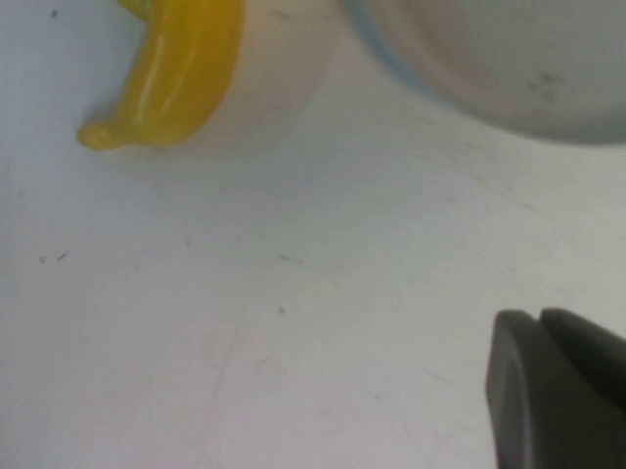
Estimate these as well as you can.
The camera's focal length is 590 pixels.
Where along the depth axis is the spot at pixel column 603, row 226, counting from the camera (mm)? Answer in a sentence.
The depth is 262mm.
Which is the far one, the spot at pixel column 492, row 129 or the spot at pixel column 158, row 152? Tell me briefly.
Looks like the spot at pixel column 158, row 152.
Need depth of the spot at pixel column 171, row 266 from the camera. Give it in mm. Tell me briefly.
Roughly 317mm from the viewpoint.
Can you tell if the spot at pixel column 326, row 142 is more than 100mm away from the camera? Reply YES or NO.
YES
